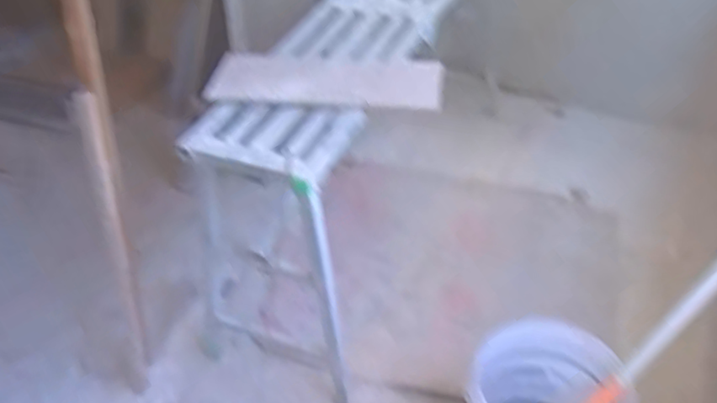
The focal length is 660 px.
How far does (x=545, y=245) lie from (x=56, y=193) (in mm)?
1452

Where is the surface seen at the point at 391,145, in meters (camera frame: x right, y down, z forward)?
(0.110, -0.189, 2.214)

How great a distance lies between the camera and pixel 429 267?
1810 mm

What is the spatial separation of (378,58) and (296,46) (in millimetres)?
184

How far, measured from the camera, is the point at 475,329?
1.64m

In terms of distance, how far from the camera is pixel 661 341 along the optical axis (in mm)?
1162

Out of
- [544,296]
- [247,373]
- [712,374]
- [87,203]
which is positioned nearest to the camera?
[712,374]

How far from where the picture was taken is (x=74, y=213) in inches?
76.18

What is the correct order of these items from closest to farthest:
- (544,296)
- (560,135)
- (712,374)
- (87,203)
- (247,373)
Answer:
(712,374) < (247,373) < (544,296) < (87,203) < (560,135)

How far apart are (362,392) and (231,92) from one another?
0.74 meters

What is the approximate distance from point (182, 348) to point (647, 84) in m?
1.62

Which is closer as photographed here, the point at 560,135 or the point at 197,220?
the point at 197,220

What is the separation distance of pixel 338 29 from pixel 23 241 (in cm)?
111.6

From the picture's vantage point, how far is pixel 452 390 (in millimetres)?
1541

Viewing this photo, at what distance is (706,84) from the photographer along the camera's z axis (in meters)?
2.00

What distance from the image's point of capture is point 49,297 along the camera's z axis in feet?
5.74

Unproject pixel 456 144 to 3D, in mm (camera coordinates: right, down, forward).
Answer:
(326, -191, 2217)

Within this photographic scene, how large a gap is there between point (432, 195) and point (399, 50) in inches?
26.94

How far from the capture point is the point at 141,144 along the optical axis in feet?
7.45

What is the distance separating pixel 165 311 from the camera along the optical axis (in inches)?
70.41

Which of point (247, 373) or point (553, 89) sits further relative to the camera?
point (553, 89)

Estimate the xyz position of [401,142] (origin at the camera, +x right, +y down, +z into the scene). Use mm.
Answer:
(144, -198, 2223)

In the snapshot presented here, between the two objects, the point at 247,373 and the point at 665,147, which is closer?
the point at 247,373
